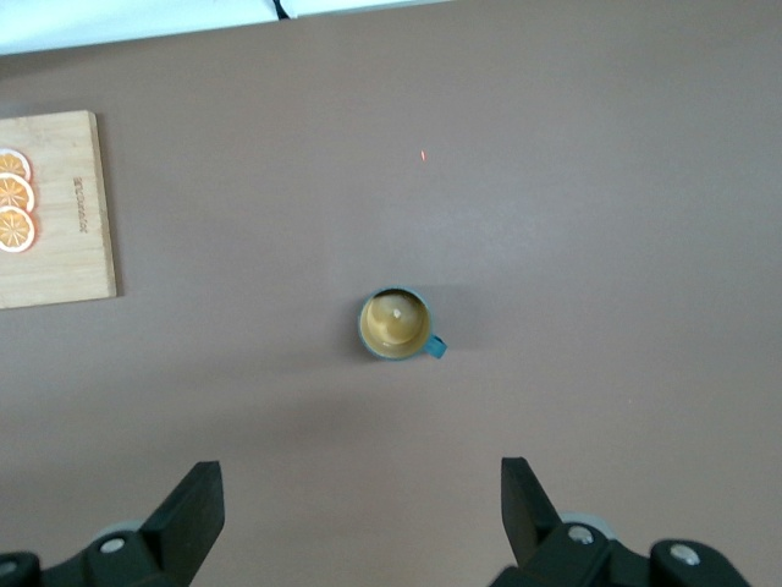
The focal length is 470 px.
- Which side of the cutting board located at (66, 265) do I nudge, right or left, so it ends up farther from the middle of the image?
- right
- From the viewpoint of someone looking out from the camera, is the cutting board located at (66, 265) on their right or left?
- left
